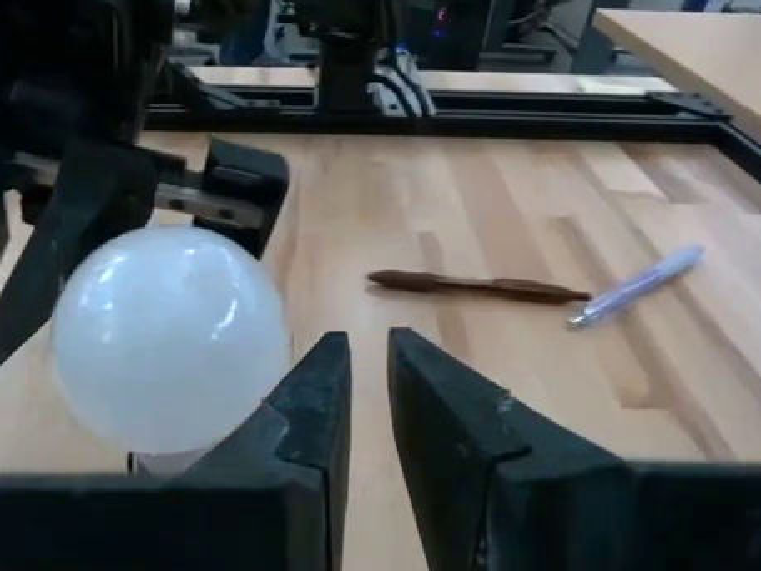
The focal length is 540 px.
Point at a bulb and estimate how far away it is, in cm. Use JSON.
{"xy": [169, 341], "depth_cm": 12.0}
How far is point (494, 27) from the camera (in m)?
2.710
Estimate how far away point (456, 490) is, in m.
0.068
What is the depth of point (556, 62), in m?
2.680
